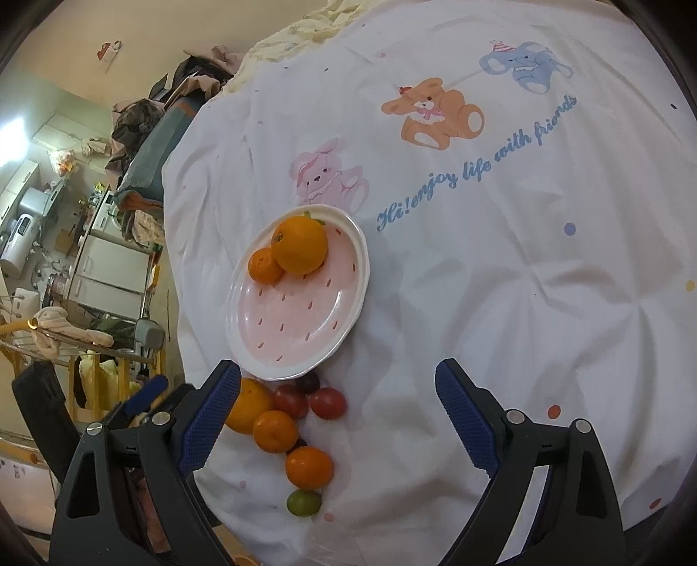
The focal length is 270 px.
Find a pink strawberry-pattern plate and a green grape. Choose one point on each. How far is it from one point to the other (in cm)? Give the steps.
Pink strawberry-pattern plate: pixel (301, 331), depth ≈ 27.8 cm
Green grape: pixel (304, 503), depth ≈ 18.7 cm
Difference across the image ≈ 15.1 cm
Depth difference = 27.8 − 18.7 = 9.1 cm
Total distance = √(difference across the image² + depth difference²) = √(15.1² + 9.1²) = 17.6 cm
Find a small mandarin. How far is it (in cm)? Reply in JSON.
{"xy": [265, 266], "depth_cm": 30.2}
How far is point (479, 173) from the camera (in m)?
0.204
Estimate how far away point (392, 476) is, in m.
0.166
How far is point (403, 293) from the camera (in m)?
0.216
